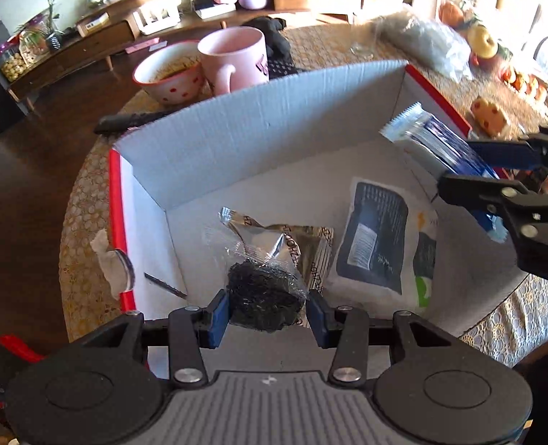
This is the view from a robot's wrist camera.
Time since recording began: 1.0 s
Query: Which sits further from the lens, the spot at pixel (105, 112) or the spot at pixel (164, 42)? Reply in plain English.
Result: My answer is the spot at pixel (164, 42).
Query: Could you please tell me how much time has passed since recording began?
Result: 1.0 s
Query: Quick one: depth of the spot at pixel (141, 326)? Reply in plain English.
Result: 0.082 m from the camera.
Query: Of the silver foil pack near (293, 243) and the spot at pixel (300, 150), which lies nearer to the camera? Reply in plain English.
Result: The silver foil pack near (293, 243) is in front.
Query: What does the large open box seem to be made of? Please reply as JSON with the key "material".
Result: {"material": "cardboard"}
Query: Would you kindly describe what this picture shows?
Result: Black robot grippers are working over an open box with a few packets inside, with a pink mug and a bowl on the speckled surface behind it.
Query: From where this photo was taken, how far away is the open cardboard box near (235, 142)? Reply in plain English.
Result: Depth: 0.231 m.
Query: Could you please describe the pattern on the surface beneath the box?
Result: Small mottled, pebble-like speckles
